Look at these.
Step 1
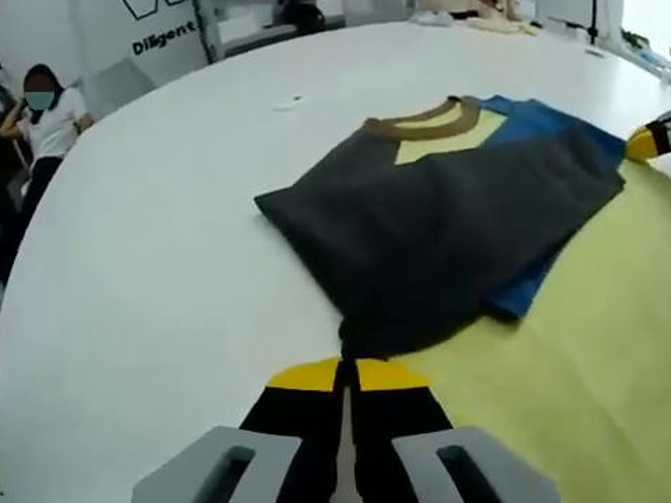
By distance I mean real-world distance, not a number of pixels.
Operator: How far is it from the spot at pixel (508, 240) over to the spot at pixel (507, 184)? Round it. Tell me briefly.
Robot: Roughly 2 inches in a straight line.
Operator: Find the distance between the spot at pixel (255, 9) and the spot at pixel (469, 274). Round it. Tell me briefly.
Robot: Approximately 93 inches.
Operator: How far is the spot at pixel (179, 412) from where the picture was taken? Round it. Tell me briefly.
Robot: Approximately 5 inches.
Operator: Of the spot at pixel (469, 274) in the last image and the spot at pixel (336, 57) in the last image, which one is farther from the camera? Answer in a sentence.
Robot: It would be the spot at pixel (336, 57) in the last image.
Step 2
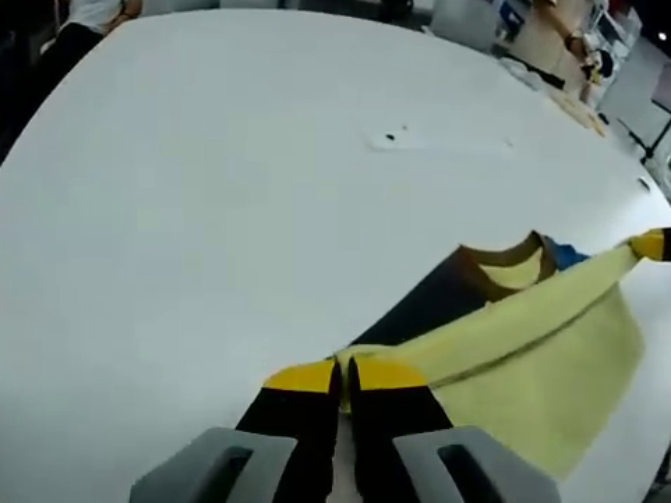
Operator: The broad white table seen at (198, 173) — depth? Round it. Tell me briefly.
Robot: About 9 inches from the camera.
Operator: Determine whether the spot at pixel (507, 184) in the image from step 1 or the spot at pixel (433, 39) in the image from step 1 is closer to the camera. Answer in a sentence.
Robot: The closer one is the spot at pixel (507, 184) in the image from step 1.
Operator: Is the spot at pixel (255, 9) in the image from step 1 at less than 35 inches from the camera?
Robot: no
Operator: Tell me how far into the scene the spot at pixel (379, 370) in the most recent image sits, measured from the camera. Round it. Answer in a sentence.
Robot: I'd estimate 4 inches.
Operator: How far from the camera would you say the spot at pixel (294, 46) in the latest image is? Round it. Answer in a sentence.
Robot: It's roughly 16 inches from the lens.
